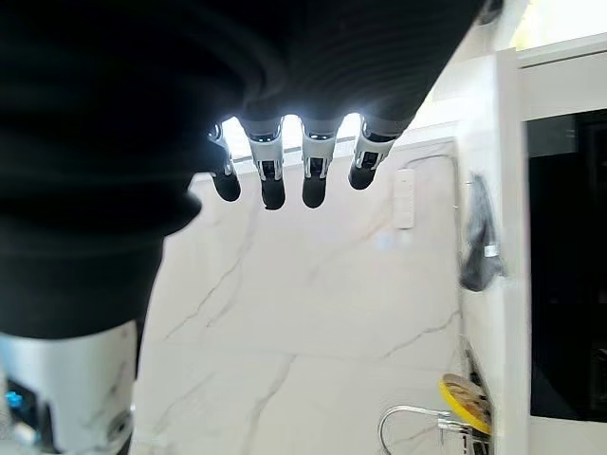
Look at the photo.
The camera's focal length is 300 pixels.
From the look of it, the spot at pixel (576, 89) is 19.1 inches from the camera.
The distance from the camera to the spot at pixel (414, 259) comes out to 42.2 inches.
Straight-line distance, the spot at pixel (414, 259) to the spot at pixel (482, 150): 19.3 inches.
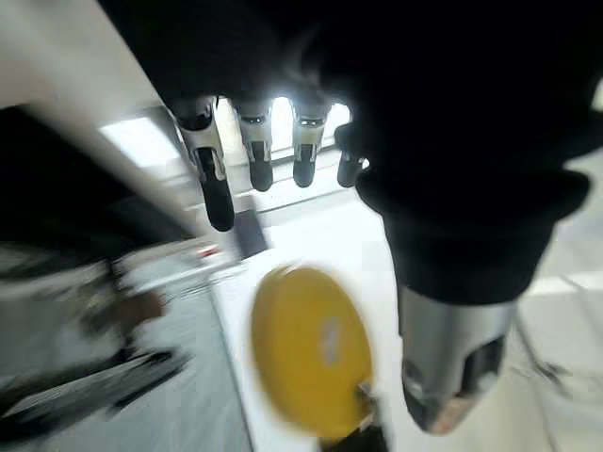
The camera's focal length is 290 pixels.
From the look of it, the spot at pixel (295, 124) is 5.7 inches from the camera.
The distance from the camera to the spot at pixel (259, 155) comes out to 7.4 inches.
Straight-line distance, the spot at pixel (424, 377) to the spot at pixel (259, 155): 6.0 inches.
